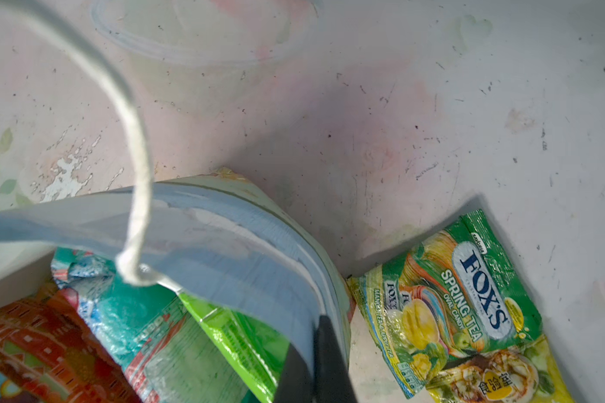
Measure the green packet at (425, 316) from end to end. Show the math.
Real size ≈ 15.8 cm
Edges: (377, 343), (513, 269)
Size in the image = sqrt((513 - 377)^2 + (343 - 269)^2) = 155 px
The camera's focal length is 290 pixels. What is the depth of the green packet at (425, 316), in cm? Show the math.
Distance from the camera = focal length * real size / size in the image = 290 * 15.8 / 155 = 29.6 cm
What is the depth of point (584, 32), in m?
0.305
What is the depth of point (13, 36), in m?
0.360
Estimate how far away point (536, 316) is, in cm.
29.9
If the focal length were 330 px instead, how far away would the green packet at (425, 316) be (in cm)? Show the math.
Distance from the camera = focal length * real size / size in the image = 330 * 15.8 / 155 = 33.6 cm
